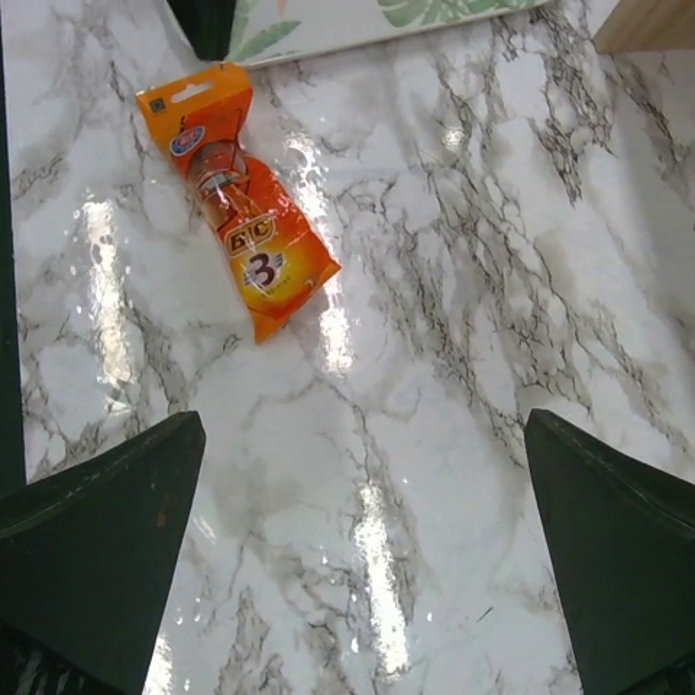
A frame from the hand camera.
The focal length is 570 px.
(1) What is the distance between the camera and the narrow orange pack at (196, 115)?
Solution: Approximately 36 centimetres
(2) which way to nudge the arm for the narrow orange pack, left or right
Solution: Left
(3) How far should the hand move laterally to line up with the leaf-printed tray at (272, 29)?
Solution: Left: 7 centimetres
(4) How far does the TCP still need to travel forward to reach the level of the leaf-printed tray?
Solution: Approximately 35 centimetres
